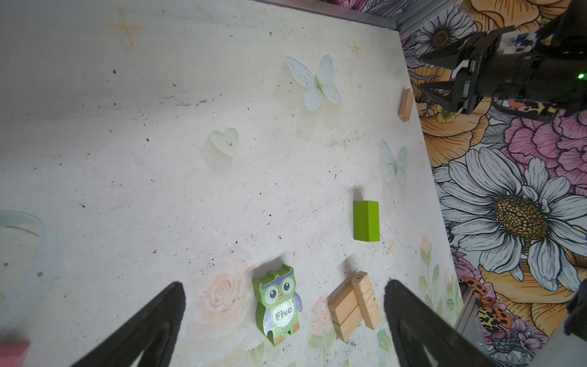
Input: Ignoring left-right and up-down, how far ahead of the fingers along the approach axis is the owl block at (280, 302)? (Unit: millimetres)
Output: 91 mm
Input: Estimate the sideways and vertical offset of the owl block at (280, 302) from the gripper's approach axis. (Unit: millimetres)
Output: left by 5 mm, down by 141 mm
